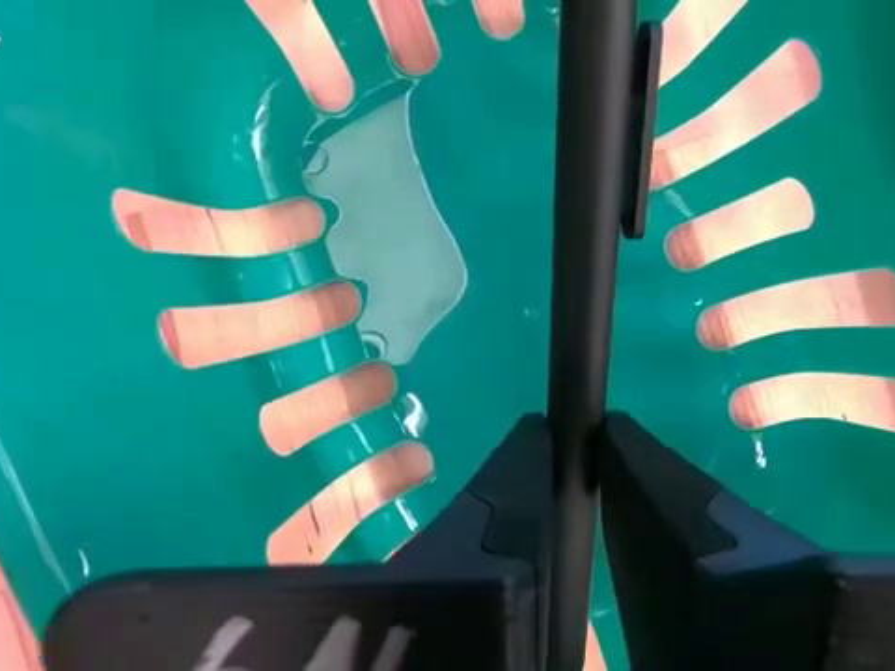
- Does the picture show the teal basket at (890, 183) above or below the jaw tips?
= above
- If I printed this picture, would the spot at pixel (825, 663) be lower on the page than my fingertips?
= yes
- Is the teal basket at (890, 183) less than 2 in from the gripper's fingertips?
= no
